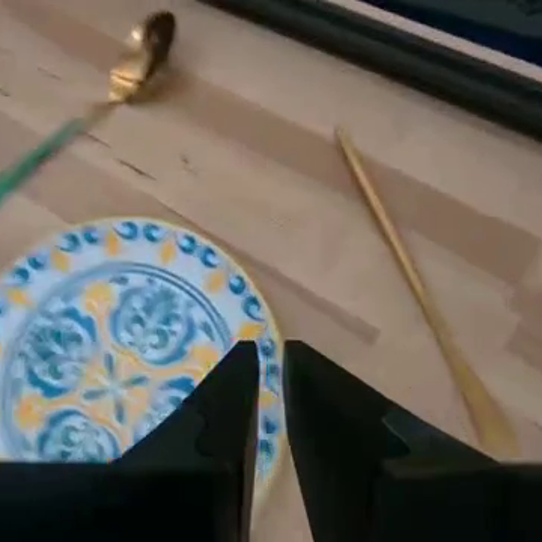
Decreasing the gripper's distance from the thin wooden stick at pixel x=491, y=422 requires a lateral move to the right.
In the camera's frame, moving the thin wooden stick at pixel x=491, y=422 to where the spoon at pixel x=136, y=73 is takes 0.190 m to the left, 0.205 m up and 0.075 m forward.
